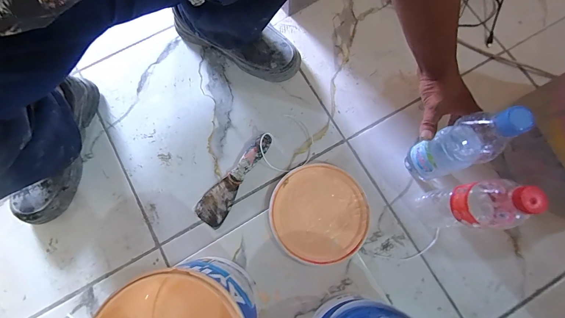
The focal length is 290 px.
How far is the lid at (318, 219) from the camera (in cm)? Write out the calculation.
Edges: (318, 163), (318, 265)
Physical size parallel to the image plane ~ 18.5 cm
Apparent size = 265 - 163 = 102 px
Depth = focal length * physical size / apparent size = 290 * 18.5 / 102 = 52.6 cm
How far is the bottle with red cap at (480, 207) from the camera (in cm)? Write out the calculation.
Edges: (414, 204), (548, 204)
Physical size parallel to the image plane ~ 19.7 cm
Apparent size = 548 - 414 = 134 px
Depth = focal length * physical size / apparent size = 290 * 19.7 / 134 = 42.6 cm
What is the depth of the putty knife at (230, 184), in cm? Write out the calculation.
Edges: (264, 132), (204, 222)
Physical size parallel to the image plane ~ 20.0 cm
Apparent size = sqrt((264 - 204)**2 + (222 - 132)**2) = 108 px
Depth = focal length * physical size / apparent size = 290 * 20.0 / 108 = 53.7 cm
